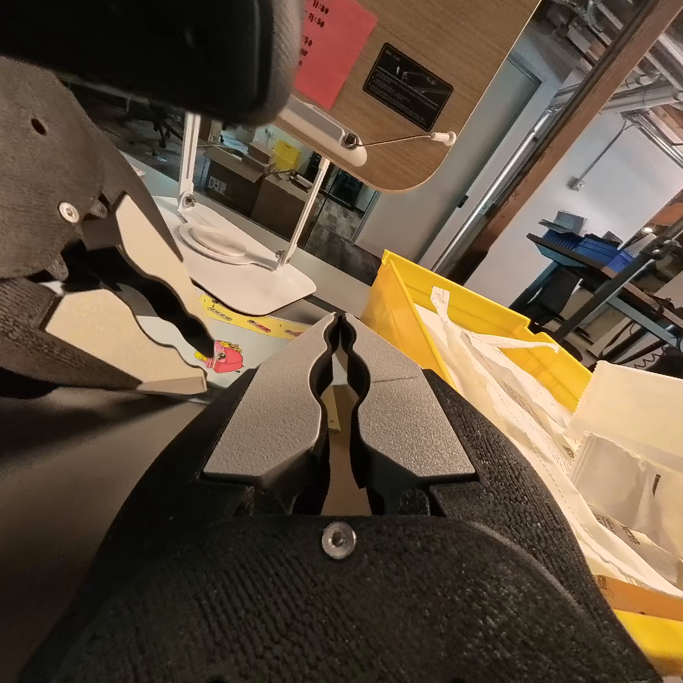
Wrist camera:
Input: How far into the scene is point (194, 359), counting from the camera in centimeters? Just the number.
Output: 19.8
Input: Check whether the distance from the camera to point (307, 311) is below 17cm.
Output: Nope.
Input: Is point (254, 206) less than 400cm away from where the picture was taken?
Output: Yep.
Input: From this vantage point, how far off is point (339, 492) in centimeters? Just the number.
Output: 17.7
